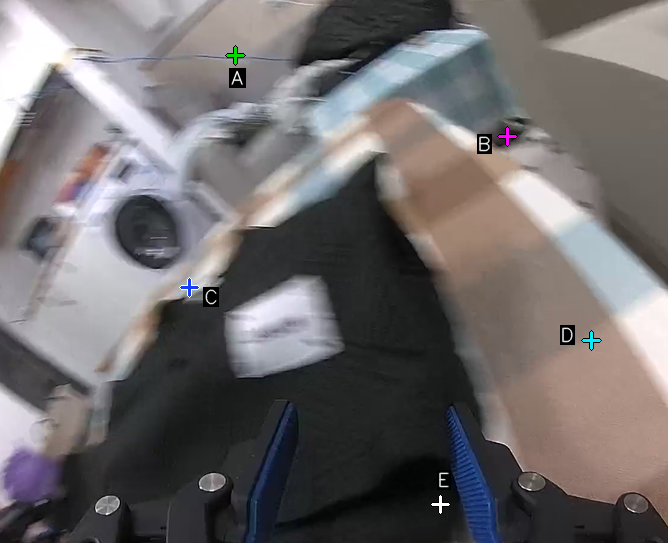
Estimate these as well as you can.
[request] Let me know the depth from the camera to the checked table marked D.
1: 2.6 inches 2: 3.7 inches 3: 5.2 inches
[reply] 3
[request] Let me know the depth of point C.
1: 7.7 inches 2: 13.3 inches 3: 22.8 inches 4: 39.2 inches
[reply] 3
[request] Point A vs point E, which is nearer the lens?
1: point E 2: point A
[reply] 1
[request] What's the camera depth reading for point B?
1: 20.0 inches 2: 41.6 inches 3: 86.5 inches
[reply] 2
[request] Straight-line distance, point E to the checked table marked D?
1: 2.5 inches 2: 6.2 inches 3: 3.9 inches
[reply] 3
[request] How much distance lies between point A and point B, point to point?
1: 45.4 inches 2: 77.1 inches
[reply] 2
